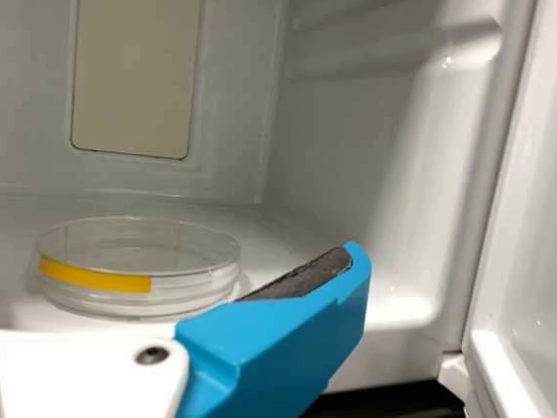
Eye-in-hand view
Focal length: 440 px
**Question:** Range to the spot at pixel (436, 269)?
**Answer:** about 6.9 inches

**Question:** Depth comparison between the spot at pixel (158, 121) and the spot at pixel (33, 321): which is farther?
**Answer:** the spot at pixel (158, 121)

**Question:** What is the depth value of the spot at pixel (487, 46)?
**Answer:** about 6.2 inches

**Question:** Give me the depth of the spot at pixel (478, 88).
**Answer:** about 6.3 inches

